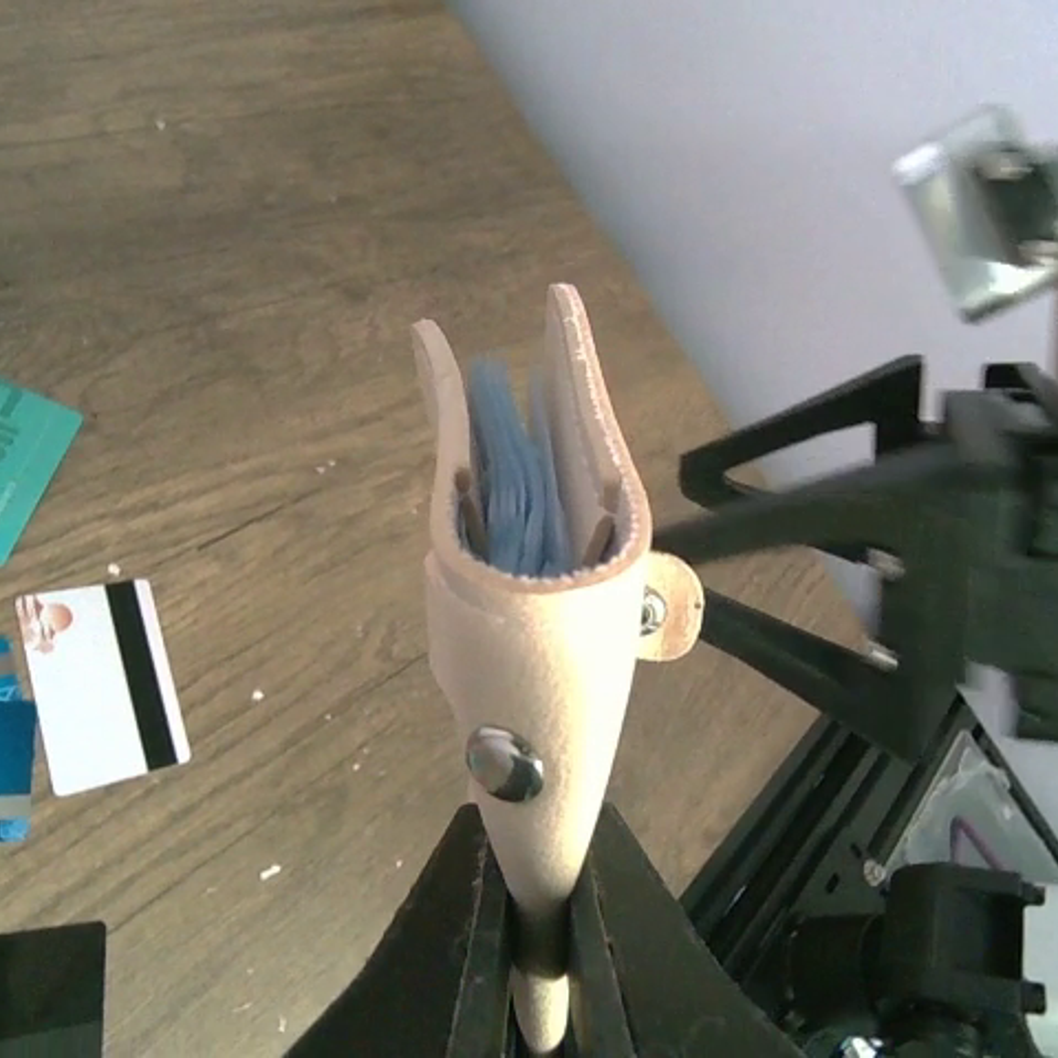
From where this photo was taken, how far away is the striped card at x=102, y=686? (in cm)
The striped card at x=102, y=686 sits about 36.5 centimeters away.
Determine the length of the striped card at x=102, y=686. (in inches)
Around 3.3 inches long.
